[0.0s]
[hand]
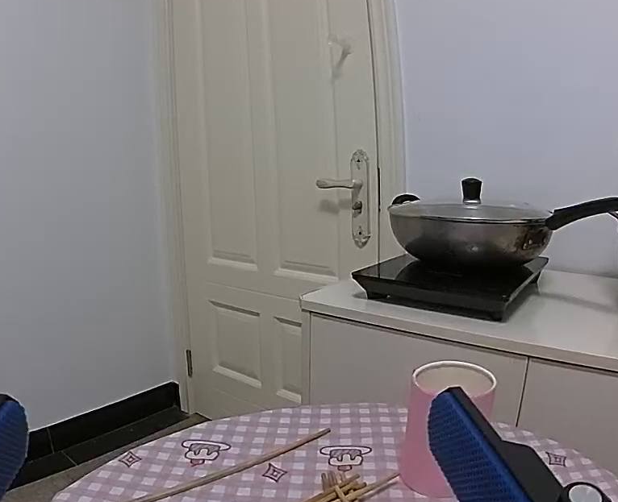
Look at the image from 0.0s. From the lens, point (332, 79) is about 1.32 m away.
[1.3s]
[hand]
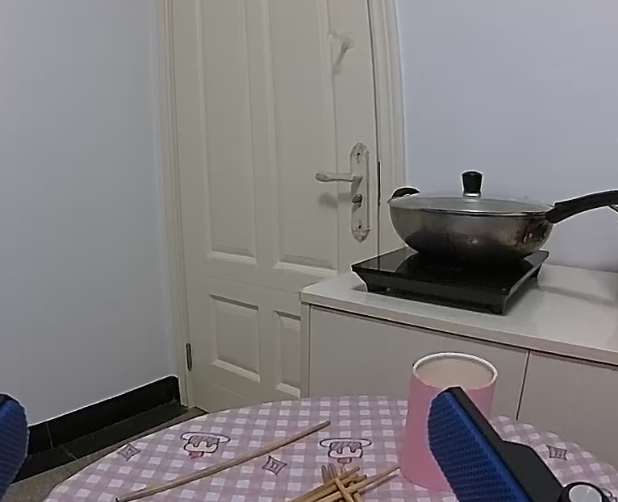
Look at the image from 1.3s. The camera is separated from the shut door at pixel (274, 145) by 1.49 m.
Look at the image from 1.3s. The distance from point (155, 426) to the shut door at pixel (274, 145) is 1.14 m.
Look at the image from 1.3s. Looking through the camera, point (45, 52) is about 1.41 m away.
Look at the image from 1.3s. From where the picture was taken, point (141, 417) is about 1.83 m away.
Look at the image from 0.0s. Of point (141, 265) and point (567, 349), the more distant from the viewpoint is point (141, 265).
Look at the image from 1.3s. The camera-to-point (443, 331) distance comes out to 0.70 m.
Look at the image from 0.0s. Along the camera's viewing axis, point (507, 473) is 0.08 m out.
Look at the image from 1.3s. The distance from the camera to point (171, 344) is 1.95 m.
